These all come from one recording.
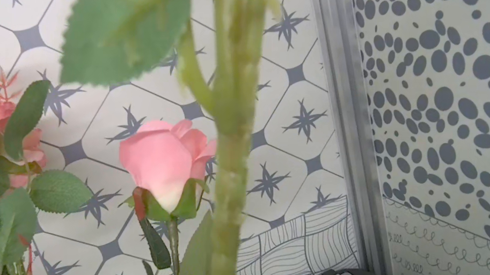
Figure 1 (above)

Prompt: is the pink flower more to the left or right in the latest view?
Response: left

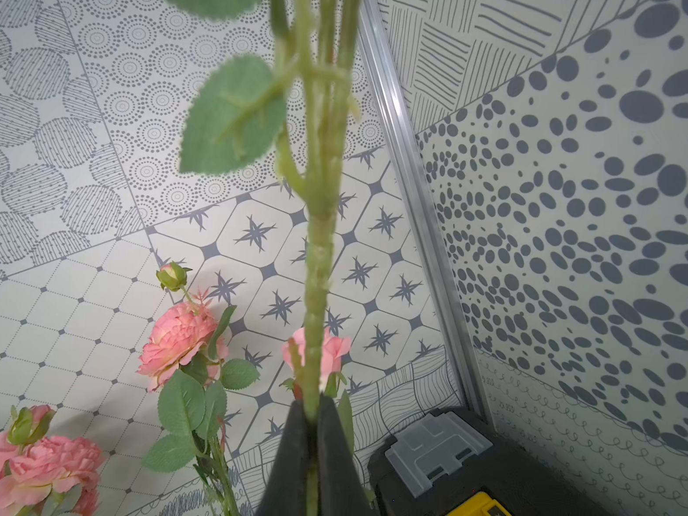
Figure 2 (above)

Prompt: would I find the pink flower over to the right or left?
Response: left

